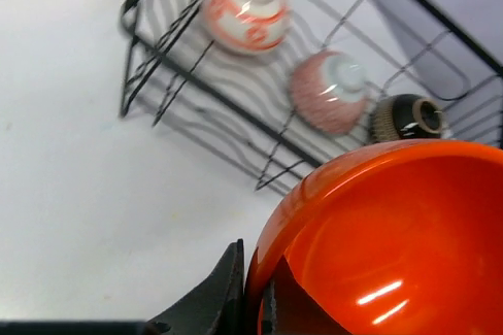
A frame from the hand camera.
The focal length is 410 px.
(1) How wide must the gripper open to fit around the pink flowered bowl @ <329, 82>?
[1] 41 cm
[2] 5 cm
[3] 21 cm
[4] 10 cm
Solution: 4
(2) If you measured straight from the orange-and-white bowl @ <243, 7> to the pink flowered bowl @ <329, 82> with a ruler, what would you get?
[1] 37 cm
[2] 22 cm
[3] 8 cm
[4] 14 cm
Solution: 4
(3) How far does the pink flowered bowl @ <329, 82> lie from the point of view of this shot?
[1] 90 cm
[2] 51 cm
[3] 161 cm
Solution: 2
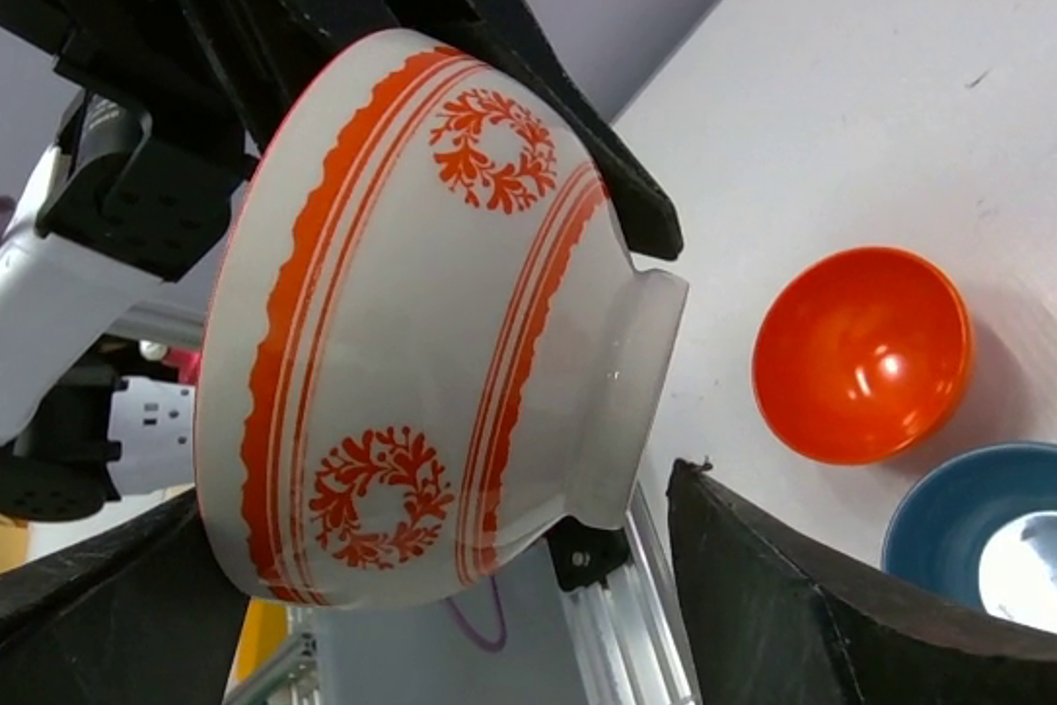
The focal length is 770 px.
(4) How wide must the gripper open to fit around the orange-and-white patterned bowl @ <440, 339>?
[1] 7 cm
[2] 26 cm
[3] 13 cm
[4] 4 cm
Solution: 1
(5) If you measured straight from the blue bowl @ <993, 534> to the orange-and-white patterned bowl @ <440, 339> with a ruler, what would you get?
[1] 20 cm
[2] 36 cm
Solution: 2
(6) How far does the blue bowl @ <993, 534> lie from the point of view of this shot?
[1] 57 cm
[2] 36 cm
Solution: 2
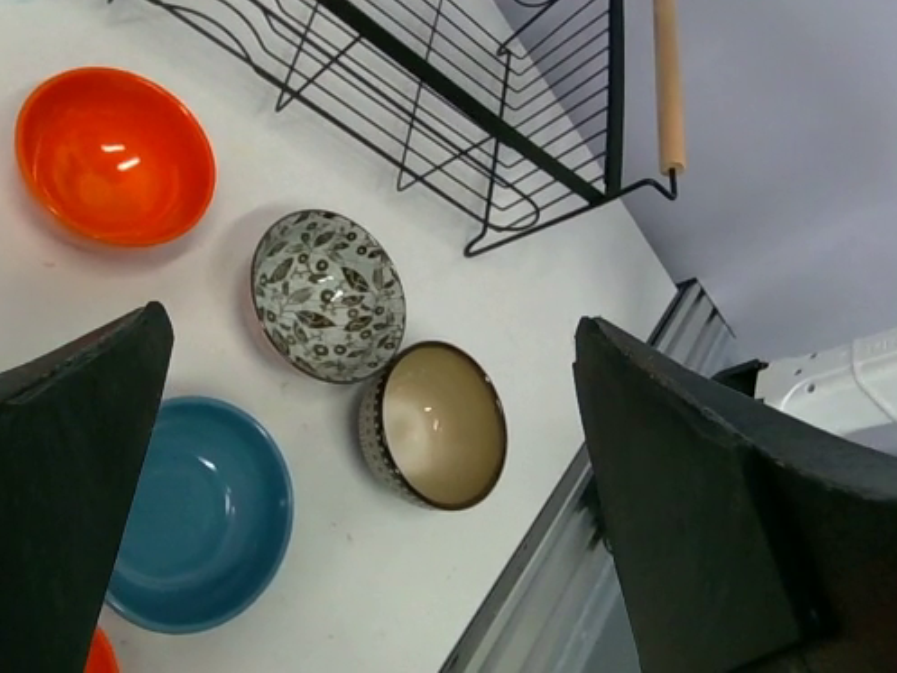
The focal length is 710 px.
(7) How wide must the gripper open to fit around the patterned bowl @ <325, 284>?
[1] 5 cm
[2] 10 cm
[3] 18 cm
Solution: 2
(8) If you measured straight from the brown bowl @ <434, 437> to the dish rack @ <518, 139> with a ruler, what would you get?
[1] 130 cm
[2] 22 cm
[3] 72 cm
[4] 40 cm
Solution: 2
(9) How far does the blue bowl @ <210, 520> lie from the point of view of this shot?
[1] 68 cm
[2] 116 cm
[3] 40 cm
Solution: 3
